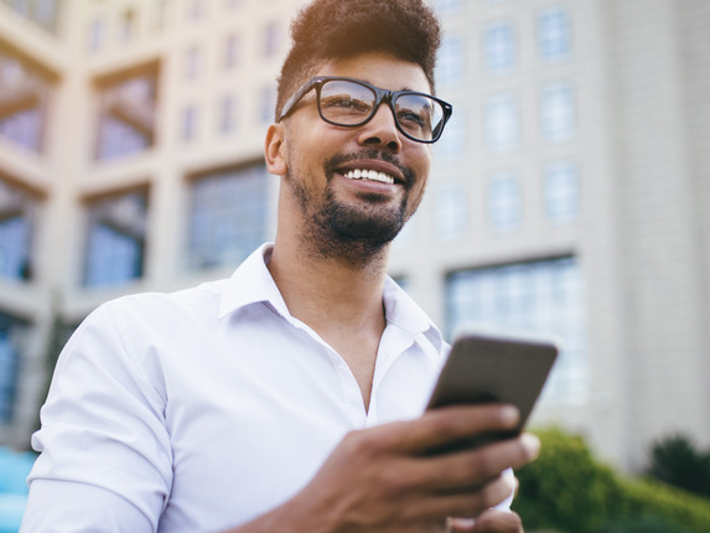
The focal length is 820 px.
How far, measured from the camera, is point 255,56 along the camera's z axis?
110ft

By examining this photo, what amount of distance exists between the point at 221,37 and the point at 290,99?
3436 centimetres

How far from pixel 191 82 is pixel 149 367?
115 ft

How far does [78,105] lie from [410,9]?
37598 mm

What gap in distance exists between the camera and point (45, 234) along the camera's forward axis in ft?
115

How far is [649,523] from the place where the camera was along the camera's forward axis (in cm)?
1135

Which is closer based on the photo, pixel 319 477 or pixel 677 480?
pixel 319 477

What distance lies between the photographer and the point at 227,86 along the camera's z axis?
111 ft

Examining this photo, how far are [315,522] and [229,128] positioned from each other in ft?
109

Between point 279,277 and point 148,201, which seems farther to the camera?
point 148,201

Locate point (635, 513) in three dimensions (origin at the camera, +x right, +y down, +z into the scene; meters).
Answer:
(4.43, 3.91, 13.12)

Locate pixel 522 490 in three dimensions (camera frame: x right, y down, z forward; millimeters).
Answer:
(2180, 2916, 10765)

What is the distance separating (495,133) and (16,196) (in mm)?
20059

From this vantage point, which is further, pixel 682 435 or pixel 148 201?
pixel 148 201

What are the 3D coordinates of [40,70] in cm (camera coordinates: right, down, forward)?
(-1370, -855, 3544)

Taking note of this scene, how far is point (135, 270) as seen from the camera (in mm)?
36375

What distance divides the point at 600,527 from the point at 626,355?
698 inches

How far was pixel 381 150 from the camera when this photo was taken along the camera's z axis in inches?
74.2

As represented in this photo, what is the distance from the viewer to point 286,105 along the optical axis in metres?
2.05

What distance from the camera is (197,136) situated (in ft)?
113

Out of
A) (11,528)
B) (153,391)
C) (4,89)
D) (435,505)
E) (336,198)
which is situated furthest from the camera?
(4,89)

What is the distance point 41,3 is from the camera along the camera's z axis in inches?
1400

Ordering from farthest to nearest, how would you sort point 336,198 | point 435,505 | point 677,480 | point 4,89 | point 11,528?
point 4,89 → point 677,480 → point 11,528 → point 336,198 → point 435,505
